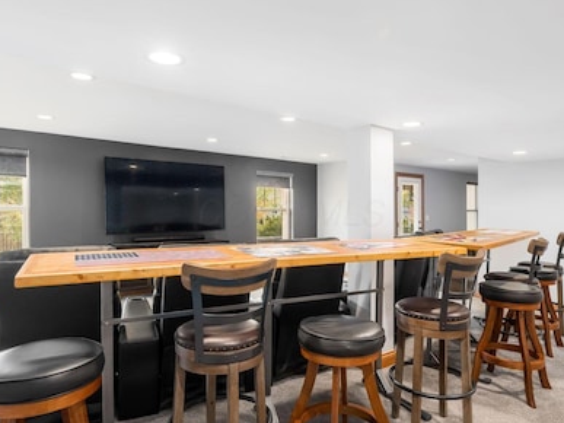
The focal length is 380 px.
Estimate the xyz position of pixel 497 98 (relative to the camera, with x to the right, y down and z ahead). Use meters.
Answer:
(1.46, -0.77, 2.53)

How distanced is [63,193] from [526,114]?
5495 mm

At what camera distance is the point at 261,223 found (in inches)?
298

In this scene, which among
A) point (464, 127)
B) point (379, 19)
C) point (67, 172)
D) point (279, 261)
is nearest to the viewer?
point (379, 19)

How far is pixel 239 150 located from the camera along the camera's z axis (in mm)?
6491

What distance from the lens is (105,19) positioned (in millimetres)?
1593

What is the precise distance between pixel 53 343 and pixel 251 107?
2.12 meters

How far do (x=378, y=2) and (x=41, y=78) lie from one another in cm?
258

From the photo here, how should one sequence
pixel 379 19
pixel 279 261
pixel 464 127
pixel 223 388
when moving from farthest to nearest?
pixel 464 127 > pixel 223 388 > pixel 279 261 > pixel 379 19

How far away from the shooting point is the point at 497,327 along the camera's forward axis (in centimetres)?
279

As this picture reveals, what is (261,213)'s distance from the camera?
756cm

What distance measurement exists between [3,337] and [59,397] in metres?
1.14

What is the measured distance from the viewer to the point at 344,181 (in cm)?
763

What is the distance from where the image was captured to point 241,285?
1435mm

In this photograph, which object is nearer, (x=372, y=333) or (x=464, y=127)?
(x=372, y=333)

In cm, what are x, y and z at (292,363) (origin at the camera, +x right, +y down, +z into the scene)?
(8, 116, 289)

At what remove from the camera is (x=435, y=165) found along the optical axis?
26.0 ft

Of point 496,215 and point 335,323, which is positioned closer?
point 335,323

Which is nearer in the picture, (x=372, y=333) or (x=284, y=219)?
(x=372, y=333)

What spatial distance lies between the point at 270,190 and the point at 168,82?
5379mm

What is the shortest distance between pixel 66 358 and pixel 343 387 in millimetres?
1294

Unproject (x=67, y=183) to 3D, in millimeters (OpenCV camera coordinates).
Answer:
(-2965, -396, 5338)

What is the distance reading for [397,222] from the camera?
8117 millimetres
